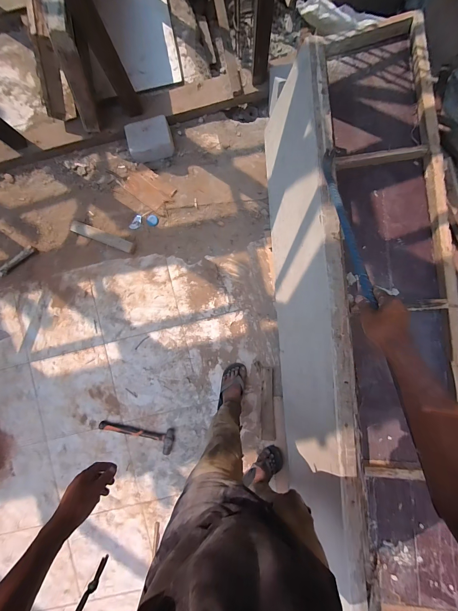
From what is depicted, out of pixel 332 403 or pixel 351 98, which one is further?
pixel 351 98

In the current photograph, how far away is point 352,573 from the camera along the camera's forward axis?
2.457 ft

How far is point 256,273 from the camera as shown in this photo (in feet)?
4.01

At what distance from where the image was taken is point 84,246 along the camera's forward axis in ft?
4.22

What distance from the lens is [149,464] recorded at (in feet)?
4.00

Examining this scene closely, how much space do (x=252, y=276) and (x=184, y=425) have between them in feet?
2.60

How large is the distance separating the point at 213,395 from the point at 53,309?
0.90 m

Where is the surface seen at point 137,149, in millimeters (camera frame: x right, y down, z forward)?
(-425, -724, 1181)

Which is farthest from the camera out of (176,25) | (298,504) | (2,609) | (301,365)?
(176,25)

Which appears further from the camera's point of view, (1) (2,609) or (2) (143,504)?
(2) (143,504)

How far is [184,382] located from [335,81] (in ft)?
4.82

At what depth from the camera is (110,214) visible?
4.168ft

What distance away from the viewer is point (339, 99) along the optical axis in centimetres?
106.2

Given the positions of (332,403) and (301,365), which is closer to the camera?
(332,403)

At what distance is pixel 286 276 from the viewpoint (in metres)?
1.02

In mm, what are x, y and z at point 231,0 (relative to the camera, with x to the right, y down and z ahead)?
(10, -1488, 1243)

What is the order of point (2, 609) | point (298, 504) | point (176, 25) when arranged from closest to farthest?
point (2, 609)
point (298, 504)
point (176, 25)

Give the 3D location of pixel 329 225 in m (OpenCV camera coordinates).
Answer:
(0.295, -0.236, 0.748)

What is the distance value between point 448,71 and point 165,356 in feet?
5.71

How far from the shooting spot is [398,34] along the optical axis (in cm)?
96.7

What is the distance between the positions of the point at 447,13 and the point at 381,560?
2198 millimetres

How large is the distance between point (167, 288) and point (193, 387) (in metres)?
0.50

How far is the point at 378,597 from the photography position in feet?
3.34
